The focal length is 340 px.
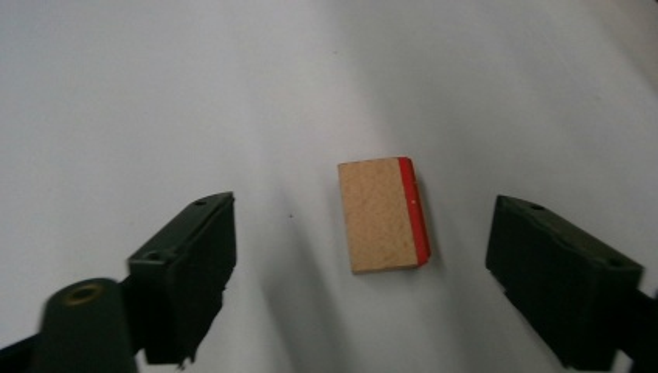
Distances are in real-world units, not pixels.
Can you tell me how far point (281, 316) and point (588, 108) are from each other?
0.14 meters

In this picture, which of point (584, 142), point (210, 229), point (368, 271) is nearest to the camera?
point (210, 229)

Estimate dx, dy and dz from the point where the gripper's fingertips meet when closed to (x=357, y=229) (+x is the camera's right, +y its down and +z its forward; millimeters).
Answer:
(1, 7, -4)

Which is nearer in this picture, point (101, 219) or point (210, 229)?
point (210, 229)

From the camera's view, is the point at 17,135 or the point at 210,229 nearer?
the point at 210,229

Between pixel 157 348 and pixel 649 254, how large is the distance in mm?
150

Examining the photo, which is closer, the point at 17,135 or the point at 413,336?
the point at 413,336

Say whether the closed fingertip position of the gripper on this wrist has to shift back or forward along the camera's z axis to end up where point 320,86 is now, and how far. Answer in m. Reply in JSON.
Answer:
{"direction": "forward", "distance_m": 0.030}

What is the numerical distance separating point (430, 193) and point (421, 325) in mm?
46

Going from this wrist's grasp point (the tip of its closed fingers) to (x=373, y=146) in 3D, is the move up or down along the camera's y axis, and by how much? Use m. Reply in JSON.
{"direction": "up", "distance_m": 0.022}

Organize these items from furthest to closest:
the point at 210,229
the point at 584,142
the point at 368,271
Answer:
the point at 584,142
the point at 368,271
the point at 210,229

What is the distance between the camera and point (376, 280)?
0.12 meters

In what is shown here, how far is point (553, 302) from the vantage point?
0.231 ft

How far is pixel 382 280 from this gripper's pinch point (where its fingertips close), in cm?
2.8

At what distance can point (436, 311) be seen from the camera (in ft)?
0.37

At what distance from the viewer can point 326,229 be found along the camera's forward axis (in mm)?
123

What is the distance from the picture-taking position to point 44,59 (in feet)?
0.51

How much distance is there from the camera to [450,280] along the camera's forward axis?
115 millimetres

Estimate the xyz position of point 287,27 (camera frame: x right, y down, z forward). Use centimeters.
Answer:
(-1.8, -7.2, 15.3)

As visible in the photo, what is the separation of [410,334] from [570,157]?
89 mm

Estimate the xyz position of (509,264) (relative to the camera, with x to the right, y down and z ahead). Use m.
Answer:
(0.045, 0.020, 0.084)

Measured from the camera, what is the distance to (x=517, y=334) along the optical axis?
0.11m

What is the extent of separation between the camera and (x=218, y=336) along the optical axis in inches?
4.50

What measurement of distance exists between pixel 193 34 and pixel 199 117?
4.4cm

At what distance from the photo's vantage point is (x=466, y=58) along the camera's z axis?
0.14 meters

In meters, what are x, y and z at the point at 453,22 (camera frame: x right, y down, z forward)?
(0.056, -0.072, 0.149)

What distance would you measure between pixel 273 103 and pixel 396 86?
0.05 metres
